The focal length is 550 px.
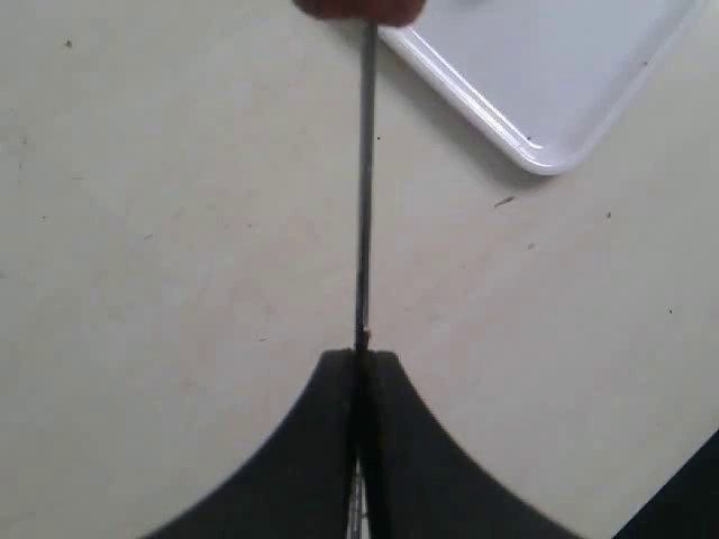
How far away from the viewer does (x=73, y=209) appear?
0.284 metres

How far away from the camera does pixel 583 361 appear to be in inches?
13.63

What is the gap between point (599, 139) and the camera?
0.334 m

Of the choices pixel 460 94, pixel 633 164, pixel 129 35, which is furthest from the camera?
pixel 633 164

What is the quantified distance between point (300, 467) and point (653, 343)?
0.344 meters

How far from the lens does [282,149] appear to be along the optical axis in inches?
11.85

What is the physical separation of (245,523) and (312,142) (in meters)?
0.259

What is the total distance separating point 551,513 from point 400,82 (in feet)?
0.917

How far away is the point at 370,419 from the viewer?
0.095 meters

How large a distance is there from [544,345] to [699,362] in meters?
0.111

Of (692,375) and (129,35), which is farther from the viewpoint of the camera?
(692,375)

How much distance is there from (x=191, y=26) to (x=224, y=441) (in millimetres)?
222

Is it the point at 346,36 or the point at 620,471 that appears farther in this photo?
the point at 620,471

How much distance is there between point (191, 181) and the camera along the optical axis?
0.963 ft

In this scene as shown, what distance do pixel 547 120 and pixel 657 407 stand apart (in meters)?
0.198

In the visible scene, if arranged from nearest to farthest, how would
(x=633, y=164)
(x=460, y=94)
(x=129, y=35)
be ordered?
(x=129, y=35) → (x=460, y=94) → (x=633, y=164)

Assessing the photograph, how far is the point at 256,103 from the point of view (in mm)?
297

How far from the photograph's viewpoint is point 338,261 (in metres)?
0.312

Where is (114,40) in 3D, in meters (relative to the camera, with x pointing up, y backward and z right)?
(0.103, -0.282, -0.122)

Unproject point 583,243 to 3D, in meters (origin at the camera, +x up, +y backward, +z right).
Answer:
(0.001, -0.340, 0.139)

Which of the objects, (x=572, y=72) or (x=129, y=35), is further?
(x=572, y=72)

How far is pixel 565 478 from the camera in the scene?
35.0 cm

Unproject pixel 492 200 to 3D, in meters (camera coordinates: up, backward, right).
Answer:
(0.026, -0.327, 0.080)
